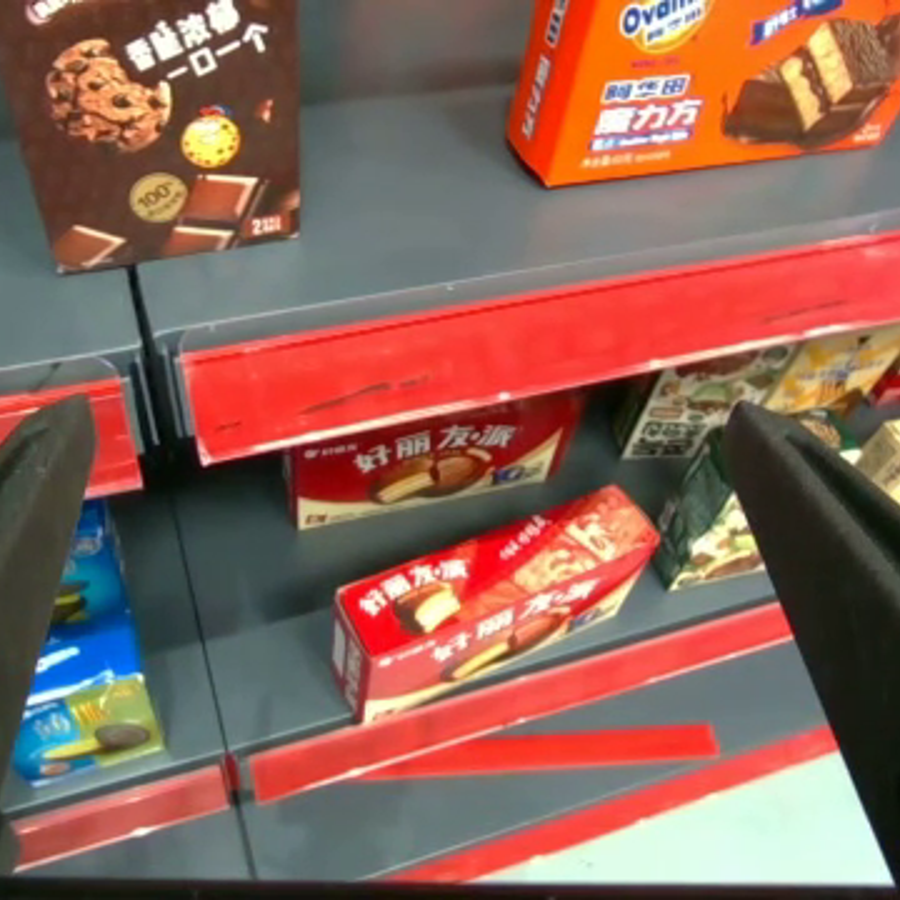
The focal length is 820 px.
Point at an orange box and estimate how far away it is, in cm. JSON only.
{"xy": [673, 86], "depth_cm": 30.2}
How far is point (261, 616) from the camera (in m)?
0.64
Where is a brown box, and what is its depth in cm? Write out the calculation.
Pixel: (151, 83)
Edges: (21, 136), (296, 136)
Size in pixels = 296 − 21 = 275 px
Actual size ≈ 8.2 cm
Depth = focal length × actual size ÷ size in pixels = 820 × 8.2 ÷ 275 = 24.5 cm
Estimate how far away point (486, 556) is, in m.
0.57
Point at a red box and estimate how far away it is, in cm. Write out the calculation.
Pixel: (506, 591)
Edges: (334, 663), (655, 542)
Size in pixels = √((655 − 334)² + (663 − 542)²) = 343 px
Actual size ≈ 25.6 cm
Depth = focal length × actual size ÷ size in pixels = 820 × 25.6 ÷ 343 = 61.2 cm
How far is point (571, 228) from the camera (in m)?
0.30
